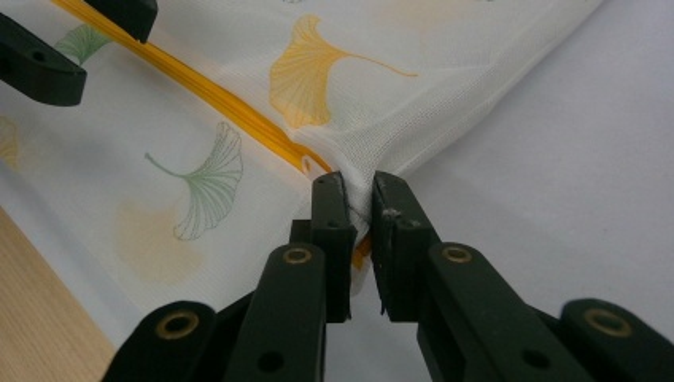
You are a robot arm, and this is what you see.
Q1. camera to the spot at pixel (x=23, y=124) distance pls
(a) 0.342 metres
(b) 0.120 metres
(c) 0.203 metres
A1. (c)

Q2. What's the depth to the spot at pixel (x=422, y=272)?
(a) 0.046 metres
(b) 0.073 metres
A2. (b)

Q3. Is the spot at pixel (x=628, y=295) out past 0.063 metres from the camera?
(a) Yes
(b) No
A3. (a)

Q4. Say how far the spot at pixel (x=23, y=124) is from the spot at pixel (x=156, y=242).
(a) 0.214 metres
(b) 0.126 metres
A4. (b)

Q5. Work out whether the spot at pixel (x=484, y=80) or the spot at pixel (x=30, y=183) is the more distant one.
(a) the spot at pixel (x=484, y=80)
(b) the spot at pixel (x=30, y=183)
A5. (b)

Q6. Using depth, how far is the spot at pixel (x=484, y=80) from the spot at pixel (x=422, y=272)?
(a) 0.559 metres
(b) 0.170 metres
(c) 0.094 metres
(d) 0.309 metres
A6. (c)

Q7. What's the z-distance of the spot at pixel (x=156, y=242) from the camera?
(a) 0.076 metres
(b) 0.727 metres
(c) 0.162 metres
(d) 0.343 metres
A7. (c)

Q8. The spot at pixel (x=110, y=166) is less than 0.3 metres from camera, true?
(a) Yes
(b) No
A8. (a)

